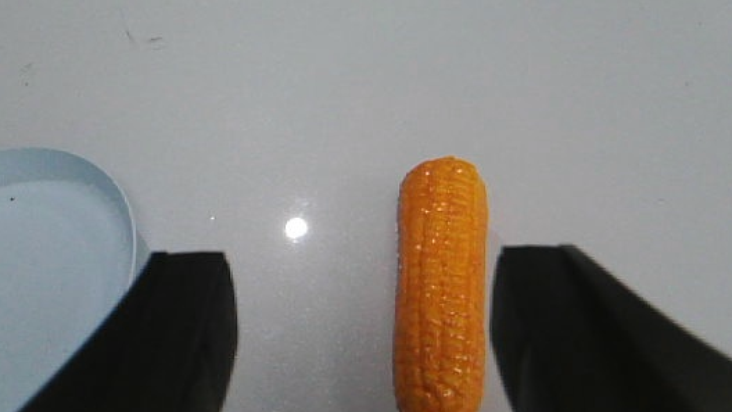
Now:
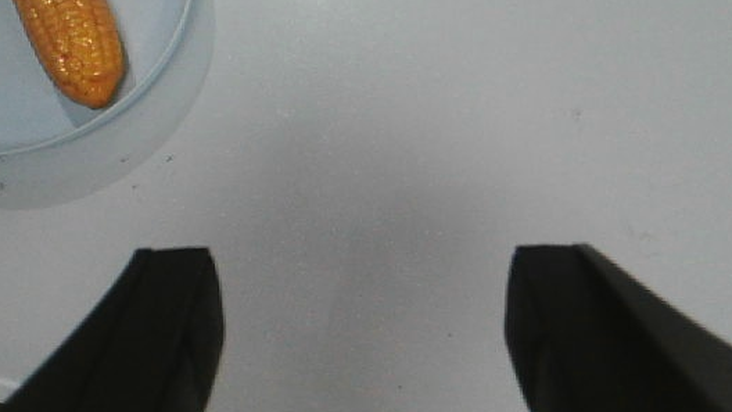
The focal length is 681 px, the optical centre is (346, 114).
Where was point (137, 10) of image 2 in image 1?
[79, 300]
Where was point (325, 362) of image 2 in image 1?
out of view
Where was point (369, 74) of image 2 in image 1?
[319, 337]
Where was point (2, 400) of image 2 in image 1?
out of view
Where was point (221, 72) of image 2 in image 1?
hidden
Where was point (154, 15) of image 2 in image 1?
[96, 304]
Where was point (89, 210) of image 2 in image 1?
out of view
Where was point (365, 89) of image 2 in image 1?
[316, 354]
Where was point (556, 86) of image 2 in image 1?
hidden
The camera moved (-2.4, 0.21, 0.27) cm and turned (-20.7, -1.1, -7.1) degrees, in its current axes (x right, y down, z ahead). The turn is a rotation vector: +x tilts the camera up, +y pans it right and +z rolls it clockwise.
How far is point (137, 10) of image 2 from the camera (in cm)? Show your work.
Match in image 1: (79, 300)
Lens distortion: small
Corrected for the turn = (79, 300) rotated by (20.7, 1.1, 7.1) degrees = (95, 17)
Parallax in x = 95 - 137 = -42 px
Pixels from centre = 95 - 346 = -251 px
Depth = (focal length * move right - pixels from centre * move ahead) / parallax = (681 * (-2.4) - (-251) * 0.27) / (-42) = (-1634.4 - (-67.77)) / (-42) = -1566.63 / (-42) = 37.3 cm
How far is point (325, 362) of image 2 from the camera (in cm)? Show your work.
Match in image 1: out of view, so can't triangulate
Estimated depth: about 30.4 cm
